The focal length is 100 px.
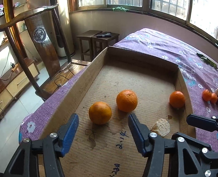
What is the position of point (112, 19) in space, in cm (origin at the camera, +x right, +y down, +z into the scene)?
(6.4, -104.2, 123.6)

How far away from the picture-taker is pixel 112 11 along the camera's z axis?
114.5 centimetres

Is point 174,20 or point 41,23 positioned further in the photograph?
point 174,20

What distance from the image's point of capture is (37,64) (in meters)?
1.441

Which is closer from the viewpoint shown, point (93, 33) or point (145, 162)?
point (145, 162)

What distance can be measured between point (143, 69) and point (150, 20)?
122.5 centimetres

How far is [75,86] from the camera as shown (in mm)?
153

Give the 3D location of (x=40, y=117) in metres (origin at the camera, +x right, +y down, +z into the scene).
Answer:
(-0.130, 0.055, 0.151)

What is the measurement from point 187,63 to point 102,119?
41.6cm

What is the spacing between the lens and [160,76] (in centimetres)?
23.9

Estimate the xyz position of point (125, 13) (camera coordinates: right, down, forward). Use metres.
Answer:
(0.248, -1.046, 1.091)

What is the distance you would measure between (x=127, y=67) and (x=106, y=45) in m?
1.119

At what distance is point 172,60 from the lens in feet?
1.040

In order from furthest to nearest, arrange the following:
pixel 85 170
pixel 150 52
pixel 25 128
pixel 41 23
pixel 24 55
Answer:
pixel 24 55 → pixel 41 23 → pixel 150 52 → pixel 25 128 → pixel 85 170

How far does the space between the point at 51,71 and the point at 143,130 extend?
689 millimetres

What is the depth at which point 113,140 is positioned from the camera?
0.423ft

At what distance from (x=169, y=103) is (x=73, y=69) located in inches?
25.25

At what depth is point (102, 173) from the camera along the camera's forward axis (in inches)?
3.79

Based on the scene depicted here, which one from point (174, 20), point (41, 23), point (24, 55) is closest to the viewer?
point (41, 23)

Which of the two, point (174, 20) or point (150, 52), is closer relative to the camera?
point (150, 52)

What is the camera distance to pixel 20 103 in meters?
1.001

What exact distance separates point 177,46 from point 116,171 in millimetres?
629

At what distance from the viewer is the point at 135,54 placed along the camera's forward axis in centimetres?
25.4
